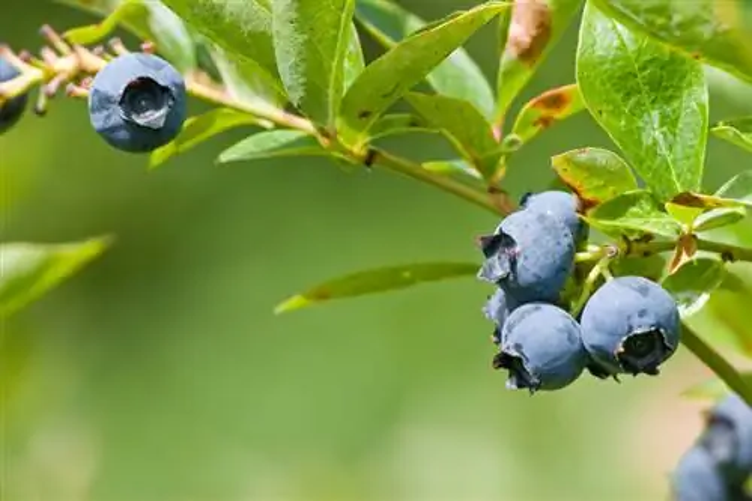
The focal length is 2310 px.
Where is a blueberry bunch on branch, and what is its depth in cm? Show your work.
Position in the image: (560, 321)
Edges: (492, 233), (656, 373)
Apparent size = √((656 − 492)² + (373 − 233)²) = 216 px
True size ≈ 2.9 cm
Distance from the camera = focal length × true size / apparent size = 2310 × 2.9 / 216 = 31.0 cm
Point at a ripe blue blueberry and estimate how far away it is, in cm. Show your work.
Position in the image: (630, 325)
Edges: (603, 369), (658, 285)
Apparent size = √((658 − 603)² + (369 − 285)²) = 100 px
True size ≈ 1.3 cm
Distance from the camera = focal length × true size / apparent size = 2310 × 1.3 / 100 = 30.0 cm
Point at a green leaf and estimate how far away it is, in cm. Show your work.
Position in the image: (378, 282)
Edges: (277, 306), (476, 264)
Apparent size = √((476 − 277)² + (306 − 264)²) = 203 px
True size ≈ 3.2 cm
Distance from the camera = focal length × true size / apparent size = 2310 × 3.2 / 203 = 36.4 cm
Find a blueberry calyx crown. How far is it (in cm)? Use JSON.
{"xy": [642, 351], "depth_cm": 30.7}
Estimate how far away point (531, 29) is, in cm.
35.3
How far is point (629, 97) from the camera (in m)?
0.314
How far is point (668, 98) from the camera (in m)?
0.315
